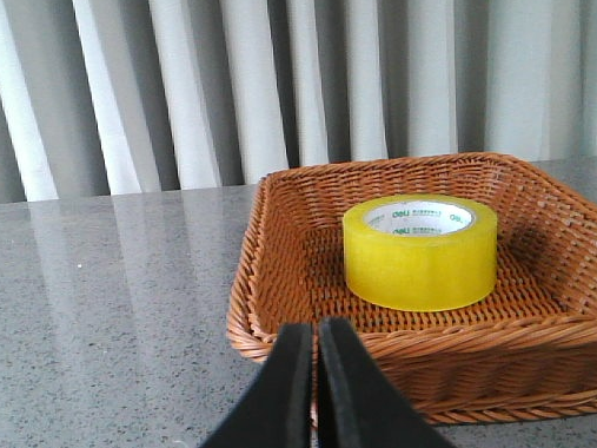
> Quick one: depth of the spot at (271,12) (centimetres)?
73.6 cm
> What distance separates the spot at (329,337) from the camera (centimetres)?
10.4 cm
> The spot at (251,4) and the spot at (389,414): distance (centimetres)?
70.9 cm
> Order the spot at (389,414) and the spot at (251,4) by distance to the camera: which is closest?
the spot at (389,414)
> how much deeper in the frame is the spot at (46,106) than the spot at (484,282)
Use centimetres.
36.2 cm
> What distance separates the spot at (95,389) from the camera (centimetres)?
36.4 cm
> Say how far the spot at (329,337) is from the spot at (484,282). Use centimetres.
32.4 cm
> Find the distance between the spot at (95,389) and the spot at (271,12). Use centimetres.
53.3 cm
